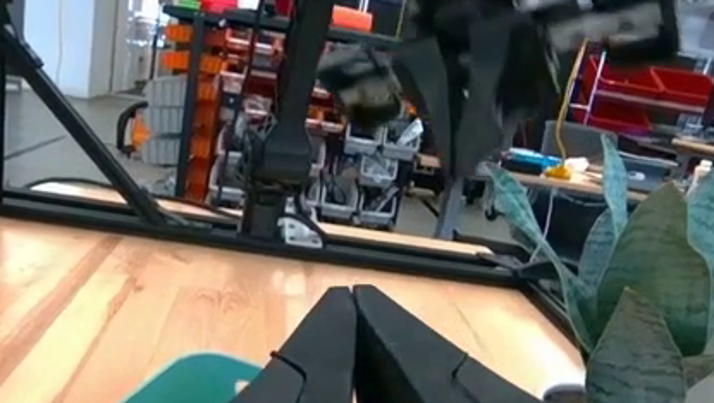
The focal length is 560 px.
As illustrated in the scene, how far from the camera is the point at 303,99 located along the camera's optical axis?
673mm

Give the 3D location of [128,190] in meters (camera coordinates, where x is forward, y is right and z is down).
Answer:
(0.679, -0.289, -0.014)

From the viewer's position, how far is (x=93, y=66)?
462.0 cm

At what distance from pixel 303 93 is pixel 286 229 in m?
0.179

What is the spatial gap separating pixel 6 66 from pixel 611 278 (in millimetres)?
680

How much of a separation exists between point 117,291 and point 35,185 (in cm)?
33.7

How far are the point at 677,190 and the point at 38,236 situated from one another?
631mm

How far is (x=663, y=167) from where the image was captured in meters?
2.432

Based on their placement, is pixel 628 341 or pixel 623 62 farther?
pixel 623 62

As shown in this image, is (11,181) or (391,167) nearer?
(11,181)

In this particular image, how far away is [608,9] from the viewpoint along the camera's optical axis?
0.922 ft

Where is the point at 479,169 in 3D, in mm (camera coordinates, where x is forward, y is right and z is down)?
(290, 61, -16)

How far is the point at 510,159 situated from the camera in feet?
7.873

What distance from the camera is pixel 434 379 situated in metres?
0.068

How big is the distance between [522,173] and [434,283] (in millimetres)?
1798

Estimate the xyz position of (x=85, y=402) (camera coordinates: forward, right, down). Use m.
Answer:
(0.367, -0.189, 0.139)

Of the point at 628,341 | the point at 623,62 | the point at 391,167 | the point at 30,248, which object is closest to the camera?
the point at 628,341

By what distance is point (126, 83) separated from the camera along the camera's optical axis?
15.601 feet

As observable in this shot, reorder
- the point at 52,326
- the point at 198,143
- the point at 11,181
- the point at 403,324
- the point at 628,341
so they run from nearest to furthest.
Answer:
1. the point at 403,324
2. the point at 628,341
3. the point at 52,326
4. the point at 11,181
5. the point at 198,143

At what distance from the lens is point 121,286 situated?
21.23 inches

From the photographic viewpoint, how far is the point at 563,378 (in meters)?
0.542

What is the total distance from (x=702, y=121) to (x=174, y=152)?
11.091ft

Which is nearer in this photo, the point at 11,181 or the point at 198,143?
the point at 11,181
